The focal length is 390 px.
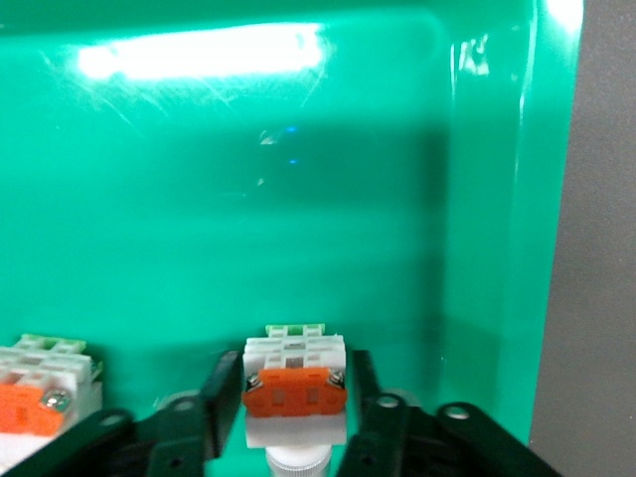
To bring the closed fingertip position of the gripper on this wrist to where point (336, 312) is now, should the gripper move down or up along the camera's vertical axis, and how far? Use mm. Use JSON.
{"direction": "up", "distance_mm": 34}

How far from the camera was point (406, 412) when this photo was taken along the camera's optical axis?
112 millimetres

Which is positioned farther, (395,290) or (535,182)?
(395,290)

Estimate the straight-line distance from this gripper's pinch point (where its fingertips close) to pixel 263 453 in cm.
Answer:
4.2

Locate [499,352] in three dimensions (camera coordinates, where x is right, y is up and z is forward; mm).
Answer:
(61, -37, 131)

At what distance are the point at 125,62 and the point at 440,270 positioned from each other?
0.432ft

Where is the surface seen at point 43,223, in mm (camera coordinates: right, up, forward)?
(-101, 7, 138)

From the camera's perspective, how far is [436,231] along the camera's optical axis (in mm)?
144

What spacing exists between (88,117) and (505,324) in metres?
0.155

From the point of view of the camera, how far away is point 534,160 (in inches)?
4.27

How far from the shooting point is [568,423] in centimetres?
18.0

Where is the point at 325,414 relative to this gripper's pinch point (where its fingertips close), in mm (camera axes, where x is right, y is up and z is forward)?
(12, 2, -29)

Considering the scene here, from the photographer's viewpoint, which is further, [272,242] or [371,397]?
[272,242]

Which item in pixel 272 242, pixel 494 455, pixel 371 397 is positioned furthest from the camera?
pixel 272 242

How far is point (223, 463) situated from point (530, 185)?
0.573ft

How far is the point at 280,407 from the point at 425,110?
0.114m

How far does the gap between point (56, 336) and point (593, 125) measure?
21.9 centimetres

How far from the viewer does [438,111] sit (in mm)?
130

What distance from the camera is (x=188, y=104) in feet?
0.417

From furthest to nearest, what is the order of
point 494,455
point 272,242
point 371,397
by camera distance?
1. point 272,242
2. point 371,397
3. point 494,455

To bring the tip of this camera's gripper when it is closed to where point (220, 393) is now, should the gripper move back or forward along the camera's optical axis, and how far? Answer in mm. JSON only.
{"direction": "back", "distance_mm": 35}

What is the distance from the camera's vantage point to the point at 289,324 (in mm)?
156

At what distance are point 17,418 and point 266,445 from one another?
0.285 ft

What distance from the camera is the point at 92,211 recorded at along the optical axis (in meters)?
0.138

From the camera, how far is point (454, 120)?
13.0cm

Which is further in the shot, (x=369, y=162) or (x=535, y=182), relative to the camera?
(x=369, y=162)

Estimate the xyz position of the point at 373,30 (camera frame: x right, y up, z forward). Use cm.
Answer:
(1.7, 6.7, 12.1)
